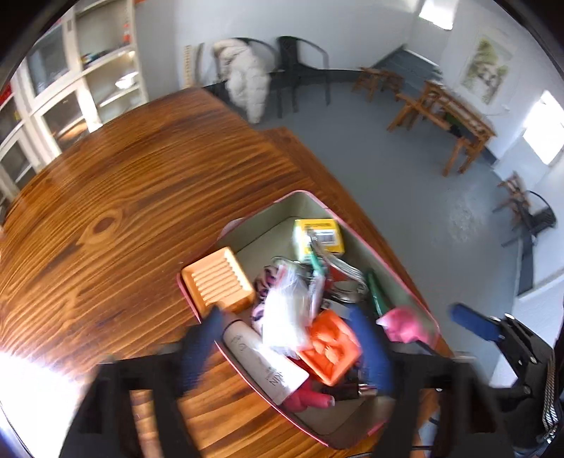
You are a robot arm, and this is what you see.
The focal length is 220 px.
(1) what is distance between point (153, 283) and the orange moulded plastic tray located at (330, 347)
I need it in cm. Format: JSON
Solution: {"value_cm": 21.5}
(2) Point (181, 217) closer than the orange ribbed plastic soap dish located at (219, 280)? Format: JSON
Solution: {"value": false}
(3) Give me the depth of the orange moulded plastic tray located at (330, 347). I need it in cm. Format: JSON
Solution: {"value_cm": 17.6}
